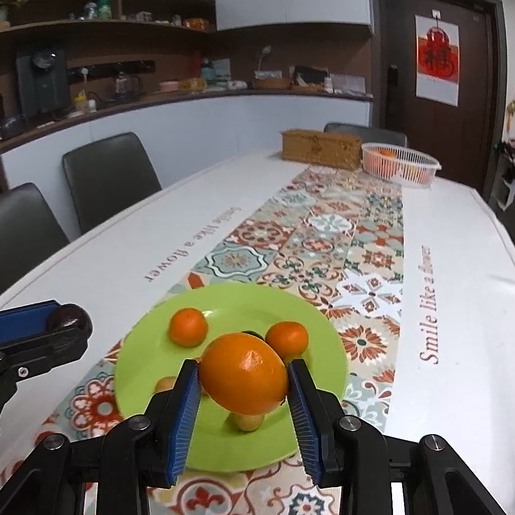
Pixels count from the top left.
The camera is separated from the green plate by 333 mm.
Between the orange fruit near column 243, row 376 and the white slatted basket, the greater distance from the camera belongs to the white slatted basket.
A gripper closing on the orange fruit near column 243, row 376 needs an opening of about 38 mm.
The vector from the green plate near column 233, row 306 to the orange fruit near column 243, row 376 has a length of 224 mm.
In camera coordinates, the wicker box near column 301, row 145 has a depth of 853 mm.
